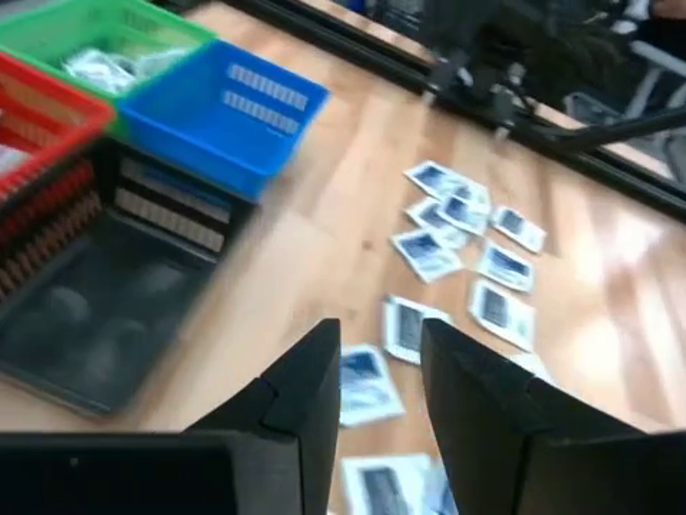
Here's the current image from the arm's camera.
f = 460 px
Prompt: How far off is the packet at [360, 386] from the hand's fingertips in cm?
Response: 18.7 cm.

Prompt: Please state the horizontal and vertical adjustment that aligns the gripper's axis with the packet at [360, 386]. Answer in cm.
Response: Right by 0.1 cm and down by 11.6 cm.

